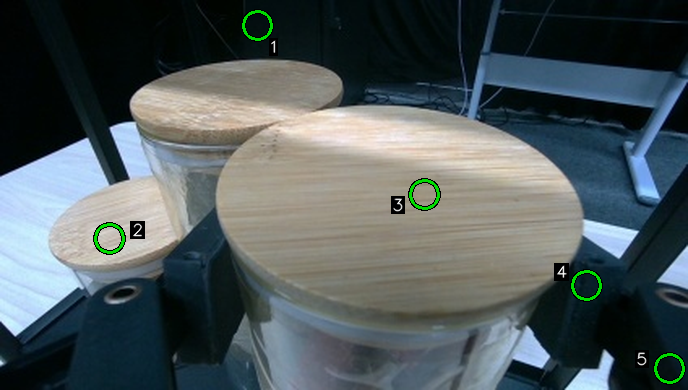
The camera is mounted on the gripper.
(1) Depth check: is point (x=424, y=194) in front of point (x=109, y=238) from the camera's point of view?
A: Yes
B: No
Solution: A: Yes
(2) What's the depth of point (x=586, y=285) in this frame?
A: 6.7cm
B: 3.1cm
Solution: A: 6.7cm
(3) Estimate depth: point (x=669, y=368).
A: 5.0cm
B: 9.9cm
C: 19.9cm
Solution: A: 5.0cm
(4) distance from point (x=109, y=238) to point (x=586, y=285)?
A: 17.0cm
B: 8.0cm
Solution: A: 17.0cm
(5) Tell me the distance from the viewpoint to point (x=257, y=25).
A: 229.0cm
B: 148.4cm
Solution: B: 148.4cm
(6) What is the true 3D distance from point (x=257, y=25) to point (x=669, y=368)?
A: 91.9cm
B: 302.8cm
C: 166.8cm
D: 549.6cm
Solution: C: 166.8cm
